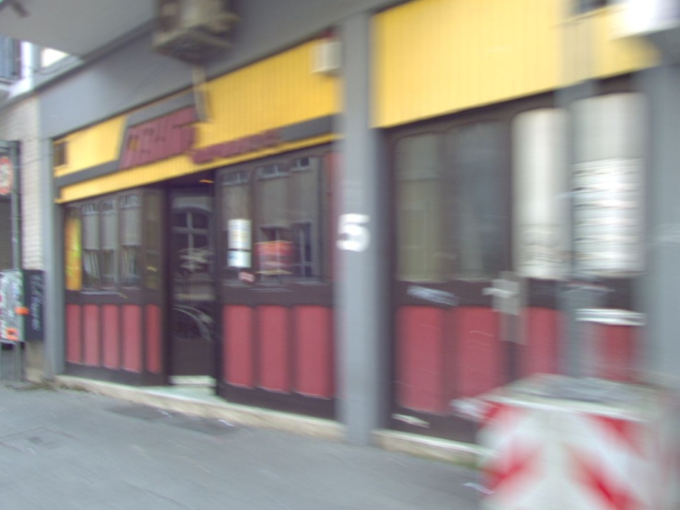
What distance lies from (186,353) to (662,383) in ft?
19.2

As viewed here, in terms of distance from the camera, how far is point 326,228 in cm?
564

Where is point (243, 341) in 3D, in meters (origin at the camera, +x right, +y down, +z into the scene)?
(-1.00, 0.88, 6.49)

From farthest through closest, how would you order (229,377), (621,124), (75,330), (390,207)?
(75,330) → (229,377) → (390,207) → (621,124)

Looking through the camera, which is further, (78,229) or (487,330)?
(78,229)

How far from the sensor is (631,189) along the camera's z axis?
3.95 m

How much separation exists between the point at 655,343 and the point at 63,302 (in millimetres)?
8139

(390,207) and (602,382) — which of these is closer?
(602,382)

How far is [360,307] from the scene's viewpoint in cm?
527

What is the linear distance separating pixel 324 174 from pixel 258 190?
3.30ft

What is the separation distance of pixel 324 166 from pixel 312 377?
189 centimetres

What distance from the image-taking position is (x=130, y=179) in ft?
26.1

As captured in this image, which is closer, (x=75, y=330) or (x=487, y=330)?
(x=487, y=330)

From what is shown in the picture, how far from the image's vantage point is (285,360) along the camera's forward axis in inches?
240

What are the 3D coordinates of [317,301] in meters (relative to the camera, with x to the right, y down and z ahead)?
(-0.21, 0.42, 5.78)

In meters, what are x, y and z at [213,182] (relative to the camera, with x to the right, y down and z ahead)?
(-1.42, -0.79, 7.16)

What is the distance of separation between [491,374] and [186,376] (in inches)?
180

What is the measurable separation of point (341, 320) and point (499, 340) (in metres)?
1.42

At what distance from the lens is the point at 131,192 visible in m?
8.07

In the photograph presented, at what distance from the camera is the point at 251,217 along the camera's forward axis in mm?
7139

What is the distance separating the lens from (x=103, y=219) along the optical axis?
989 cm

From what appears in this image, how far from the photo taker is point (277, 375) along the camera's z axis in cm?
621

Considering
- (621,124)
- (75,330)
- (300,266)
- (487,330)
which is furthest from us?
(75,330)
